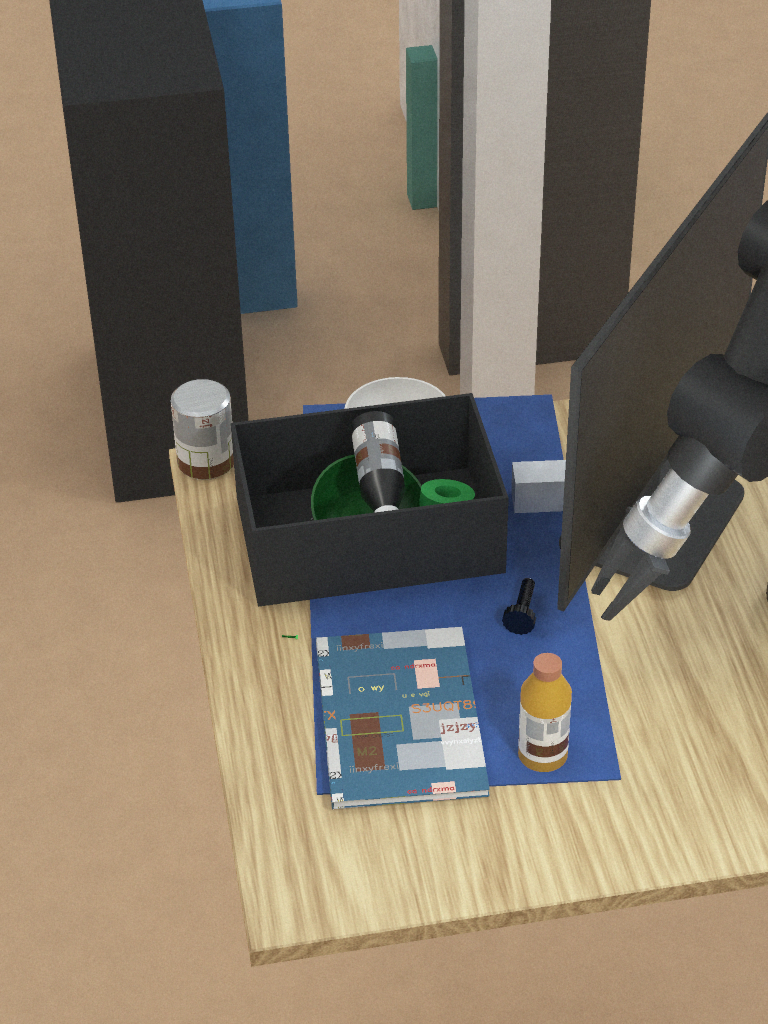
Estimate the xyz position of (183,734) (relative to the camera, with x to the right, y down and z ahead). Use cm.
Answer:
(-34.2, 38.0, 354.4)

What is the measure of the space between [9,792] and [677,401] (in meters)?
1.823

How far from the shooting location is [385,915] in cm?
211.6

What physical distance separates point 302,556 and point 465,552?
19.6 cm

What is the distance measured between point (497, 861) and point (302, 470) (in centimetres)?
63.0

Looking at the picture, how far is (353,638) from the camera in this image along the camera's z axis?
2.394m

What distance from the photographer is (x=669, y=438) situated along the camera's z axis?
2490 millimetres

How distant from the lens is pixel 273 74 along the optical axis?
4.080 meters

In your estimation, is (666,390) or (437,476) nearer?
(666,390)

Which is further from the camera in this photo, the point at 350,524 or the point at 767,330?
the point at 350,524

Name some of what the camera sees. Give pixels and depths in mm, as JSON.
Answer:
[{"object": "can", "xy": [202, 429], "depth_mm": 2570}, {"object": "bolt", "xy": [521, 611], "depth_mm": 2386}]

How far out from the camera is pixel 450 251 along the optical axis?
4069 mm

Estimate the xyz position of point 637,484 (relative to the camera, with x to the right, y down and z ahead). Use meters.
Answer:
(0.296, -0.032, 2.427)

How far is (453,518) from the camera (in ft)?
7.928

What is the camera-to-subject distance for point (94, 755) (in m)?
3.512

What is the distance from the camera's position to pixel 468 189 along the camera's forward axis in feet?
12.353

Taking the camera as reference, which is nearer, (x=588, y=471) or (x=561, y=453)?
(x=588, y=471)

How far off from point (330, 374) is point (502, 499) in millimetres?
1912
